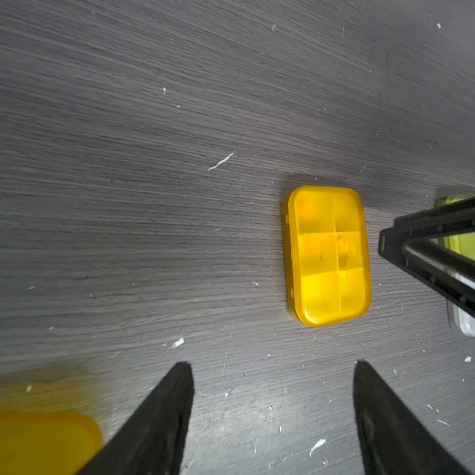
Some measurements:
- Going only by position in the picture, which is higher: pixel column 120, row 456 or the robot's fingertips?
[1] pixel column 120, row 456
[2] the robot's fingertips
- [2] the robot's fingertips
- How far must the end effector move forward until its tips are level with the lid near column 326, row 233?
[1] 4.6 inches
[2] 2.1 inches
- [1] 4.6 inches
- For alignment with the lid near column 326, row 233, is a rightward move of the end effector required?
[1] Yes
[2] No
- [1] Yes
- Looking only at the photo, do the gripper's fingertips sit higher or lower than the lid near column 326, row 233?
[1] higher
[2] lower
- [2] lower
